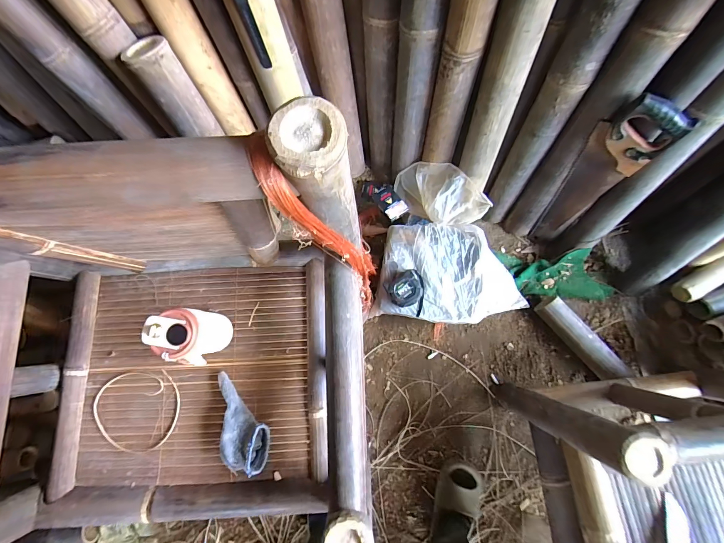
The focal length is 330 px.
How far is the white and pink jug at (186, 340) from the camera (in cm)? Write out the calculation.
Endpoints: (142, 327), (231, 341)
Real size ~ 15.6 cm
Size in the image = sqrt((231 - 142)**2 + (341 - 327)**2) = 90 px
Distance = focal length * real size / size in the image = 330 * 15.6 / 90 = 57.2 cm
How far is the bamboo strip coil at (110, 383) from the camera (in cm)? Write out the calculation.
Endpoints: (91, 409), (181, 409)
Real size ~ 16.9 cm
Size in the image = 181 - 91 = 90 px
Distance = focal length * real size / size in the image = 330 * 16.9 / 90 = 62.0 cm
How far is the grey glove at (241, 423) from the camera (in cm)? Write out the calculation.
Endpoints: (227, 374), (230, 470)
Real size ~ 17.3 cm
Size in the image = sqrt((230 - 227)**2 + (470 - 374)**2) = 96 px
Distance = focal length * real size / size in the image = 330 * 17.3 / 96 = 59.5 cm
